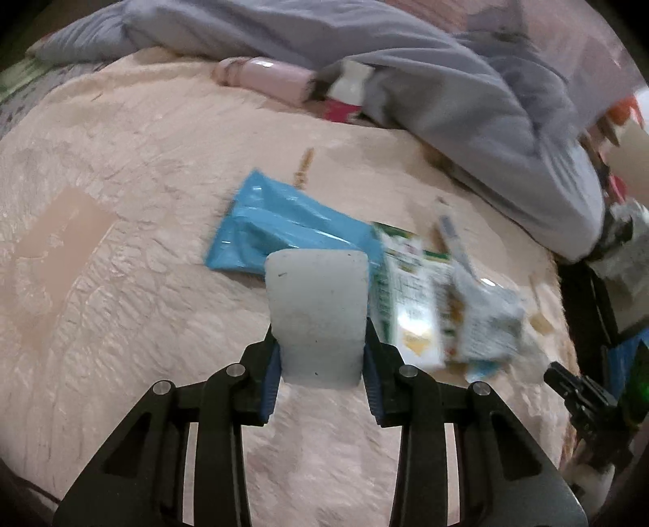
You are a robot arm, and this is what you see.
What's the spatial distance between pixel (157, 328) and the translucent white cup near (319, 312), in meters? 0.115
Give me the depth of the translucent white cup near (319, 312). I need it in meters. 0.085
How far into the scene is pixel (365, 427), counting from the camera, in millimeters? 144
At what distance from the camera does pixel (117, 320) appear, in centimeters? 11.9
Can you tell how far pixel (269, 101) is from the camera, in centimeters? 28.9
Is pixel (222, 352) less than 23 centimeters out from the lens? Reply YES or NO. YES
